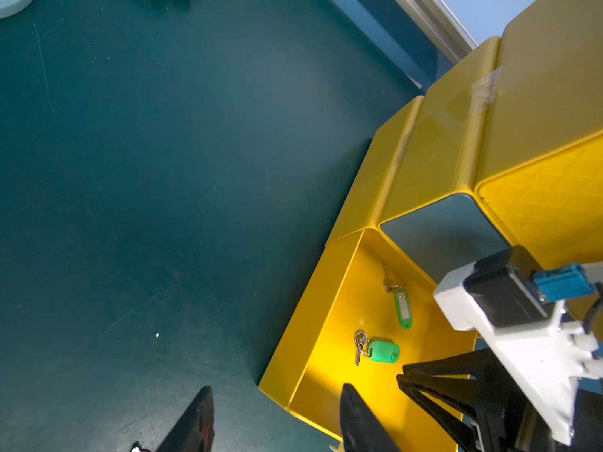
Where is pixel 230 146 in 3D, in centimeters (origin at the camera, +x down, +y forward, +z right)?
(-7.3, 25.1, -7.3)

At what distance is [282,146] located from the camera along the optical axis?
285 millimetres

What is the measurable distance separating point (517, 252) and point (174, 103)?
0.275m

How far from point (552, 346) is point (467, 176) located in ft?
0.311

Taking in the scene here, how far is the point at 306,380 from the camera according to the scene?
0.230 m

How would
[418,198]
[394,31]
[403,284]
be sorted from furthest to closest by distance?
[394,31] > [403,284] > [418,198]

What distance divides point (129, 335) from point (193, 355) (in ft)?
0.161

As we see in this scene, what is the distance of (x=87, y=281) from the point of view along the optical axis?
165 mm

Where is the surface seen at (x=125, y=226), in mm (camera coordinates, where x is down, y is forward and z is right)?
(0, 186, -139)

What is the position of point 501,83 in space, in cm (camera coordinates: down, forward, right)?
(-9.6, 20.4, 14.3)

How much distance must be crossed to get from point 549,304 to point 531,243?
0.179 ft

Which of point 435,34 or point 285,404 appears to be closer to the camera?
point 285,404

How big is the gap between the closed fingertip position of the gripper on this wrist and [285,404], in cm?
9.6

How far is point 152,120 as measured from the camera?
0.217m

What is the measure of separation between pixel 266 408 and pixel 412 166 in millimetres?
231

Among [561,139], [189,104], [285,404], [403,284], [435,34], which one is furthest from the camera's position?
[435,34]

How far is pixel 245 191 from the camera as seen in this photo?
0.248m

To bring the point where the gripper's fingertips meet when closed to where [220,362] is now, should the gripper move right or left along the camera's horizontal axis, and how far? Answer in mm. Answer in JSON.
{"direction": "left", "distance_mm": 58}

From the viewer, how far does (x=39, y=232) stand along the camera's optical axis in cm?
15.8

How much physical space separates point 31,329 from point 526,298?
28.4 centimetres

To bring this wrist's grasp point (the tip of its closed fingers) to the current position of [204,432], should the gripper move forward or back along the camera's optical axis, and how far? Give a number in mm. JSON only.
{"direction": "back", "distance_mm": 21}

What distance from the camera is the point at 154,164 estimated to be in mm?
209

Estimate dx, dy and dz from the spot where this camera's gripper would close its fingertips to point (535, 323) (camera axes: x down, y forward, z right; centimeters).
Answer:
(-1.1, 4.0, 12.2)

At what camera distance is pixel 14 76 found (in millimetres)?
172

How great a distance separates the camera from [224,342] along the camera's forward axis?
203 millimetres

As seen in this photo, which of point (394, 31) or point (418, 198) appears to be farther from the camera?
point (394, 31)

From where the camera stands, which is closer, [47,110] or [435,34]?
[47,110]
